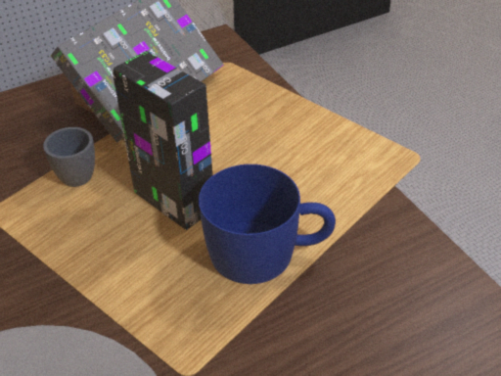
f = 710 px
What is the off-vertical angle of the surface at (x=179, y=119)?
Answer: 0°.
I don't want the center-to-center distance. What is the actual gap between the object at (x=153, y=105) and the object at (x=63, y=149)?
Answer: 4 cm.
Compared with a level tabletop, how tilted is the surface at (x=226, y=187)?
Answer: 88°.
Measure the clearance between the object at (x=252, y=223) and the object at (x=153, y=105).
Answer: 2 cm.
